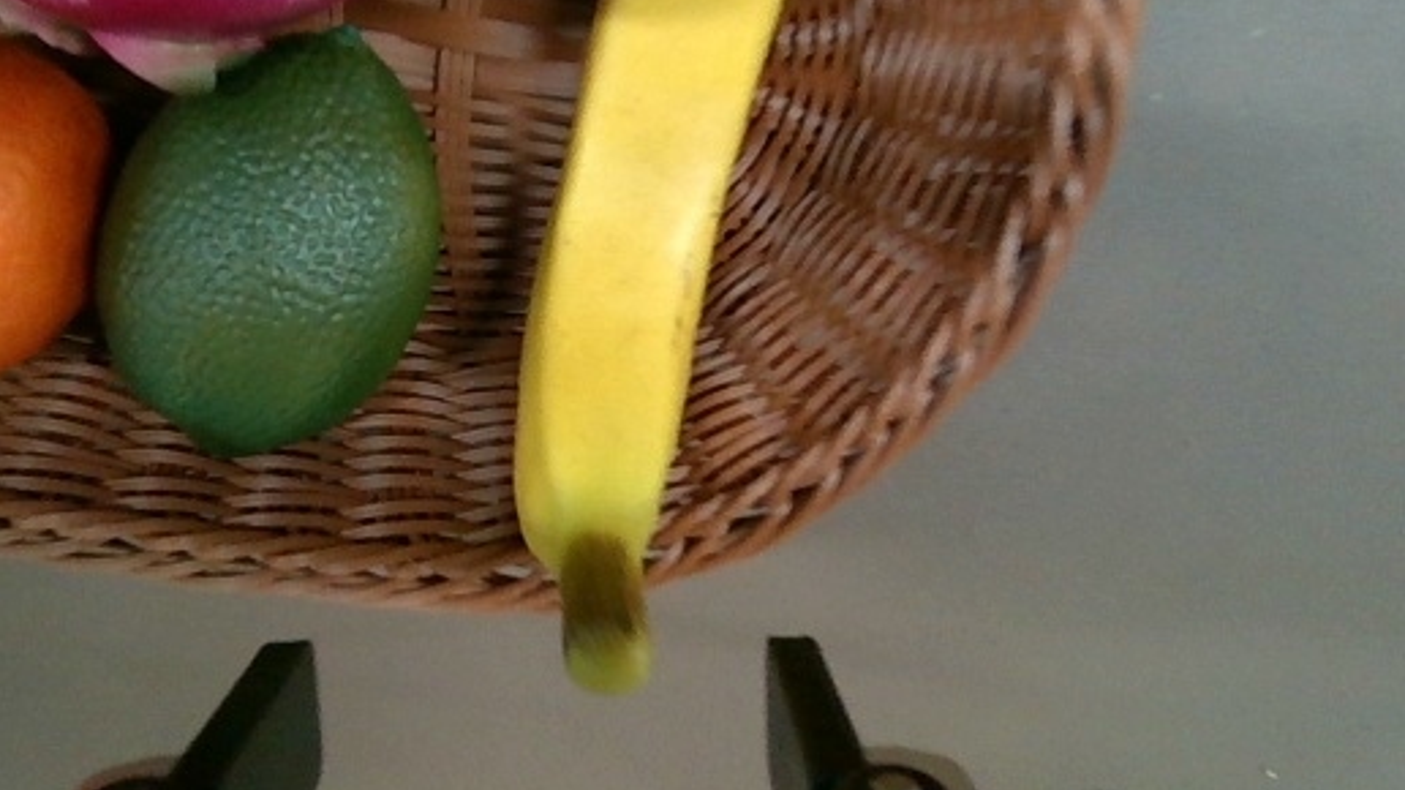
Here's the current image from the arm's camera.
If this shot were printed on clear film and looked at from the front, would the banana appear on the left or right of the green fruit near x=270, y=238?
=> right
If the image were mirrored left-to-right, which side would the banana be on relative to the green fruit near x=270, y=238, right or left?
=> left
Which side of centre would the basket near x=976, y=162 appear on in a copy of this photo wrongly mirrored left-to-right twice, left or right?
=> right
